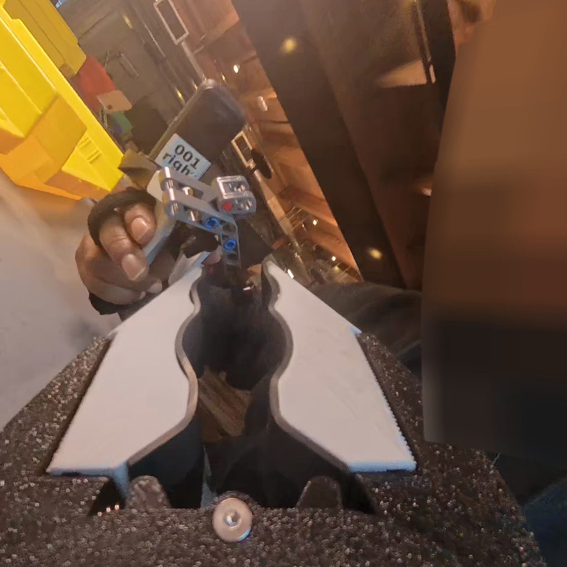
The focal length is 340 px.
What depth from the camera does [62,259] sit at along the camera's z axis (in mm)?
328

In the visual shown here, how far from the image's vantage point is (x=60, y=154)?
1.113 feet

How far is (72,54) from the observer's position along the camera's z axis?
0.806 metres

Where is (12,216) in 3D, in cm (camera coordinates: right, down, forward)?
(-25.4, -6.1, 29.1)

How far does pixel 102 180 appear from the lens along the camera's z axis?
20.65 inches

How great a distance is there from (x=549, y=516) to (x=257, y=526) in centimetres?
26.4

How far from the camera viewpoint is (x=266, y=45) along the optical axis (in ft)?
12.146

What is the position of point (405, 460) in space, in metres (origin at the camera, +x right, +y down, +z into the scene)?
(0.022, 0.034, 0.066)

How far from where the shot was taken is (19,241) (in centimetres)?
27.5

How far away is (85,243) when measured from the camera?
230mm

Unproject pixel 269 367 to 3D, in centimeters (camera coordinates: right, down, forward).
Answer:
(-2.5, 11.6, 45.1)

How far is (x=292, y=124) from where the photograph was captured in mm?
4139

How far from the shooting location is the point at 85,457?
58 millimetres
